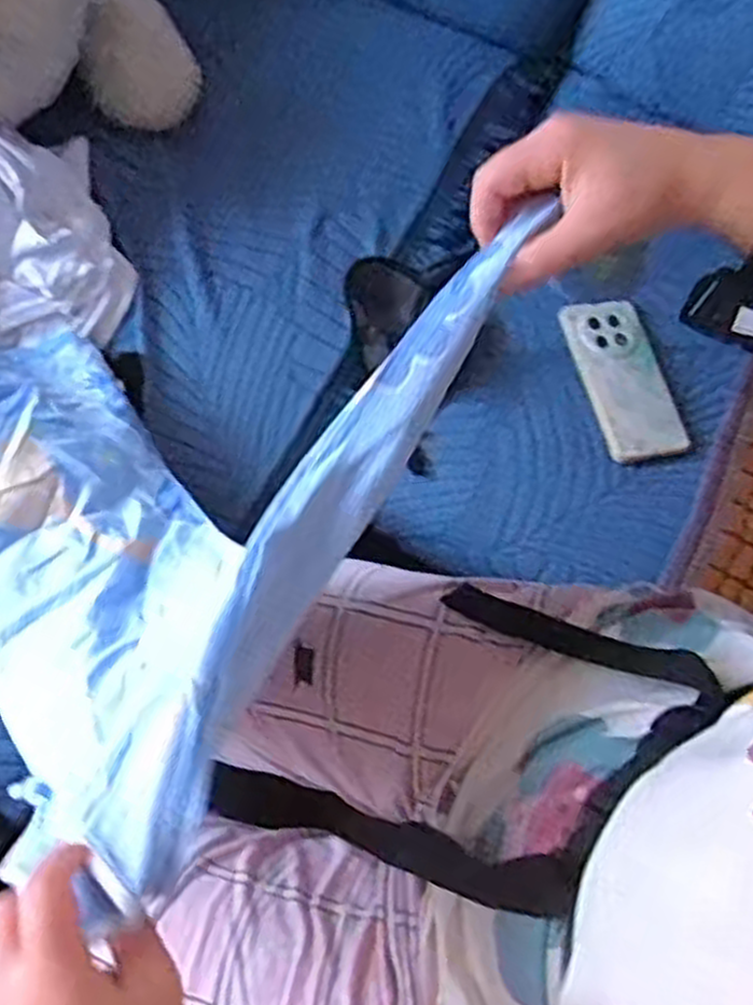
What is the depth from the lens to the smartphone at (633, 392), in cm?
81.2
